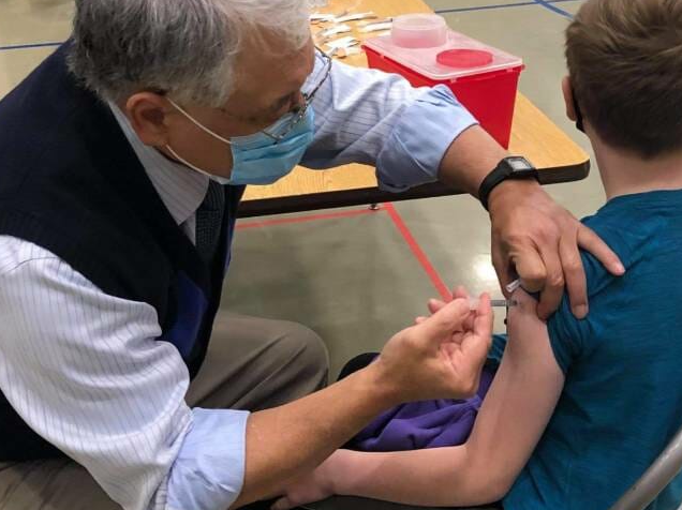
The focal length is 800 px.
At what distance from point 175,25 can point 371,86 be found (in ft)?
2.03

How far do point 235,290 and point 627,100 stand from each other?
1.78 meters

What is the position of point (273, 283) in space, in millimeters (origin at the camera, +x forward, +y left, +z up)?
(2618, 219, -93)

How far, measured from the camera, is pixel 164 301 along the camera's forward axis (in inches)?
43.7

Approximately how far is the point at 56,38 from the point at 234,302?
270 centimetres

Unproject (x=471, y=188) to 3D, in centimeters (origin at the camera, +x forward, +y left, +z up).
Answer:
(141, -23, 12)

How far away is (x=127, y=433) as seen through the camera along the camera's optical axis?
0.98 metres

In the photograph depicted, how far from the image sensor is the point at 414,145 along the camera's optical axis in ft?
4.80

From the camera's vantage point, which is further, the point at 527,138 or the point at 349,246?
the point at 349,246

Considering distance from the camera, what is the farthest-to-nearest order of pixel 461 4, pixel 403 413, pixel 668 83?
pixel 461 4 → pixel 403 413 → pixel 668 83

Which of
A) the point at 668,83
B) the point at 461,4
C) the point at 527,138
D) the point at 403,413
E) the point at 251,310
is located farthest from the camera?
the point at 461,4

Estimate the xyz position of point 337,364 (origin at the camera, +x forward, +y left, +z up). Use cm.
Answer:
(228, 1, -31)

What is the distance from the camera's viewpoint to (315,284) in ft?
8.58

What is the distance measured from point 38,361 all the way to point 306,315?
5.08ft

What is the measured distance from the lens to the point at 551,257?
1.03m

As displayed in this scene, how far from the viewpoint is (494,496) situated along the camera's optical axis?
1107mm

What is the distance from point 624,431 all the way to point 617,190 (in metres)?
0.31

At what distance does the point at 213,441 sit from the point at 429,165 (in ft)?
2.21

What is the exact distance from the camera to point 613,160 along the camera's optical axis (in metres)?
1.04

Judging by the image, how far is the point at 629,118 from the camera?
985 millimetres

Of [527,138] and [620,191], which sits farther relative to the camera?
[527,138]

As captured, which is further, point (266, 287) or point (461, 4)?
point (461, 4)

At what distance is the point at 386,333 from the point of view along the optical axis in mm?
2392
